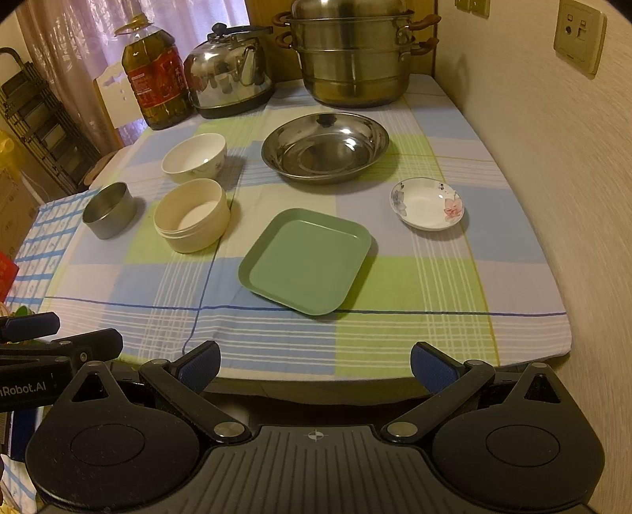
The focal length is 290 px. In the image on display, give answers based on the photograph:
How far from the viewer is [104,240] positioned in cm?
45.7

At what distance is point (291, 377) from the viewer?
288mm

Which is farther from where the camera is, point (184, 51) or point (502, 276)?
point (184, 51)

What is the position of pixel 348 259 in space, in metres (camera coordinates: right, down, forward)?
(0.042, -0.017, 0.358)

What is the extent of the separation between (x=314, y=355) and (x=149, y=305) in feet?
0.794

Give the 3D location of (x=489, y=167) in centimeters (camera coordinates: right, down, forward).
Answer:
(30.8, -18.6, 43.0)

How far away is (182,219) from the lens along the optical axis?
45.0 cm

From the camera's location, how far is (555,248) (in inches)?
11.93

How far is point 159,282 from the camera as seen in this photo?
1.260 feet

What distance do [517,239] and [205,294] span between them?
0.431m

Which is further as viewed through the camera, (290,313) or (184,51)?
(184,51)

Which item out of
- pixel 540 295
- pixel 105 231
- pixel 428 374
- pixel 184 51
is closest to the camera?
pixel 428 374

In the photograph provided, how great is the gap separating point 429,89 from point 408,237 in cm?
53.7

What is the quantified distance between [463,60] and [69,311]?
942mm

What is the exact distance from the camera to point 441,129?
0.507 metres

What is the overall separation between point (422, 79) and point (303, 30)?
1.288ft

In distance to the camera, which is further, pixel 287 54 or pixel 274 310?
pixel 287 54

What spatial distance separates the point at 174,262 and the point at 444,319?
0.368 meters

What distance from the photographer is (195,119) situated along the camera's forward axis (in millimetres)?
682

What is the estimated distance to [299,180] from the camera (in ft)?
1.453

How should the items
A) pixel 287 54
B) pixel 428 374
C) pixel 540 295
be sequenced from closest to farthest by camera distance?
pixel 428 374, pixel 540 295, pixel 287 54

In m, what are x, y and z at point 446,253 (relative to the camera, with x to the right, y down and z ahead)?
(0.166, -0.026, 0.346)

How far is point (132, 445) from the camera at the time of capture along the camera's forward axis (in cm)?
4.4
